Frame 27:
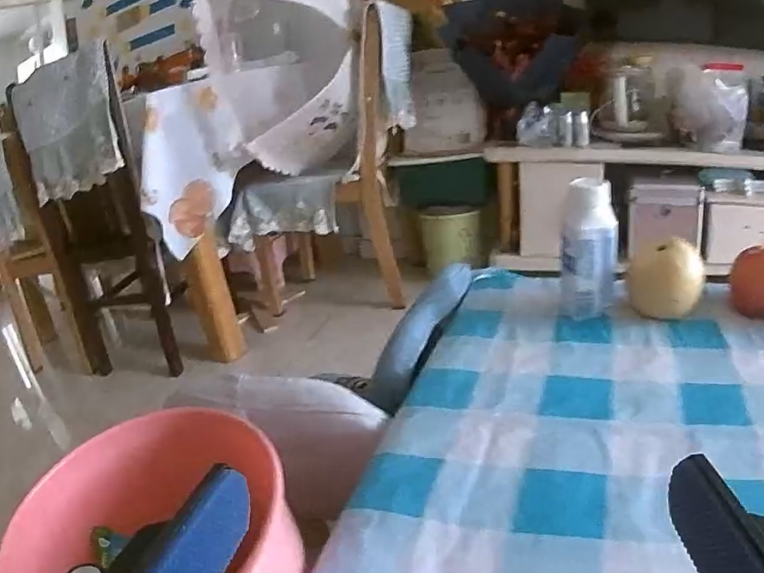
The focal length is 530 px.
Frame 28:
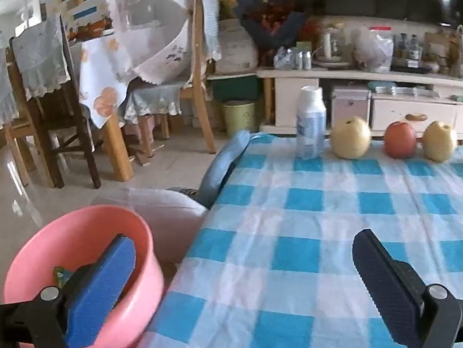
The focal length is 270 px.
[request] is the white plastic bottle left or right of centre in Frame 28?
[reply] right
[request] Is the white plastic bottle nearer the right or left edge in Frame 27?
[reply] right
